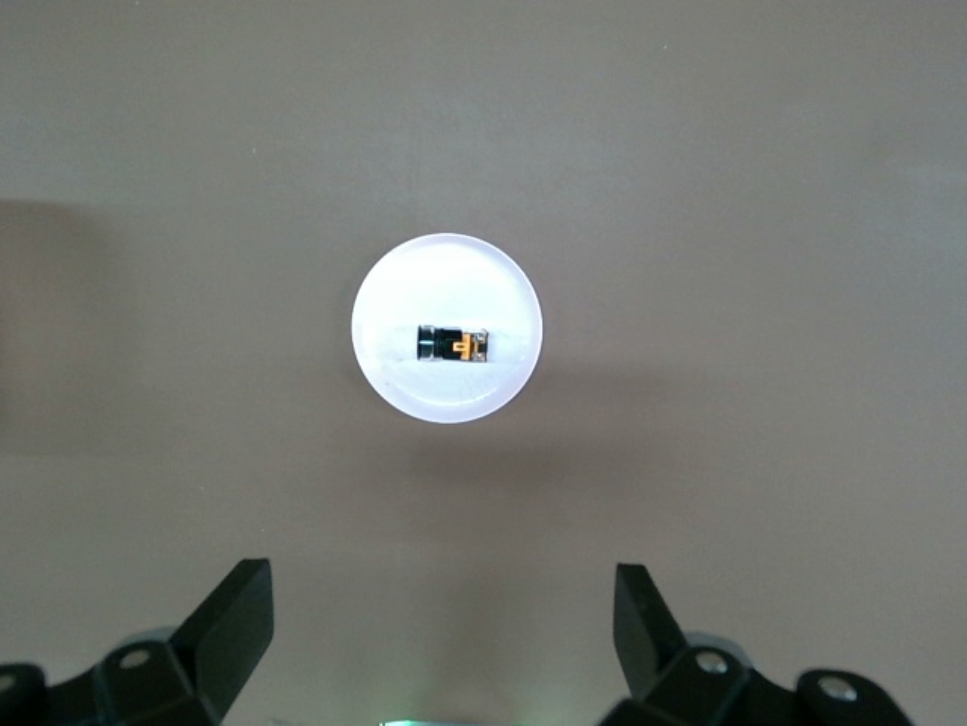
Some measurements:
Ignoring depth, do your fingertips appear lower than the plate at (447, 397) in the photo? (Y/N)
Y.
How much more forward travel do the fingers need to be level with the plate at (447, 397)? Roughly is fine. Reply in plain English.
In the pointing direction, the distance still to close between the jaws and the plate at (447, 397) is 0.43m.
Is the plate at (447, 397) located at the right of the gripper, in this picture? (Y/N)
N
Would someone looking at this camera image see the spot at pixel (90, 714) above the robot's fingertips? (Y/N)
N.
